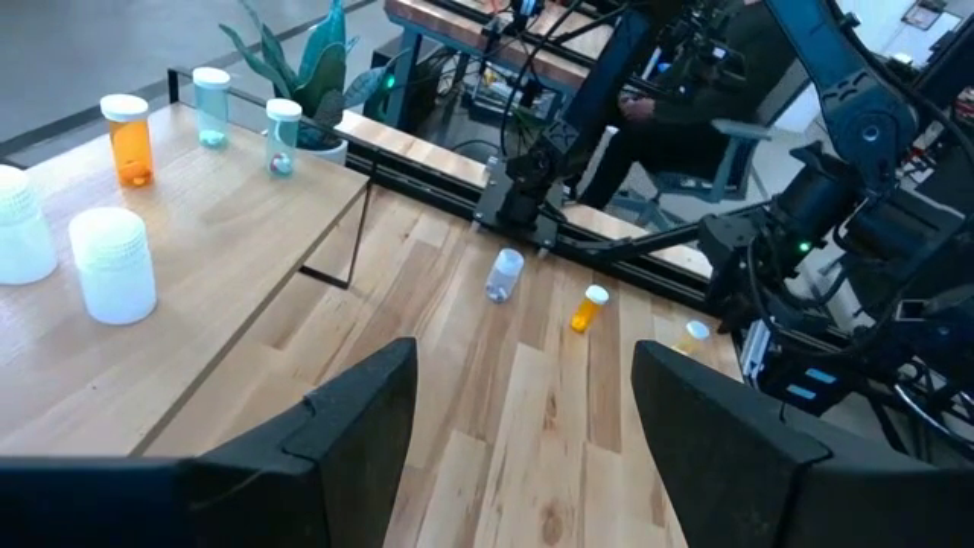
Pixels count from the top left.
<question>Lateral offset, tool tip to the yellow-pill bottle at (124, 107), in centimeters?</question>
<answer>26.2 centimetres left</answer>
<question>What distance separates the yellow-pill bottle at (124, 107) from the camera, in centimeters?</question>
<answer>33.4 centimetres</answer>
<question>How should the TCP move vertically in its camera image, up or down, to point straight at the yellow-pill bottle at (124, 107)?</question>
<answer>up</answer>
